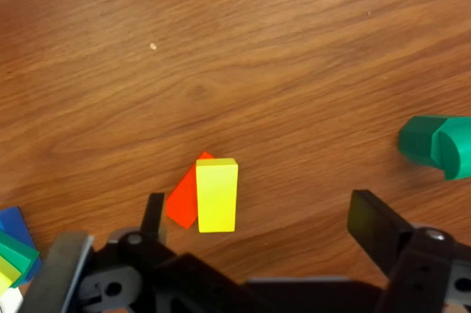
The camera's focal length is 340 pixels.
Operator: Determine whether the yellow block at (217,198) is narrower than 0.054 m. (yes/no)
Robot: yes
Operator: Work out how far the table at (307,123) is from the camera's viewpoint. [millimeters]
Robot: 281
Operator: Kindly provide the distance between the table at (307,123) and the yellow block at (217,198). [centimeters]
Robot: 10.1
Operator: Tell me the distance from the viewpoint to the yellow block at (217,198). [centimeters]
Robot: 25.2
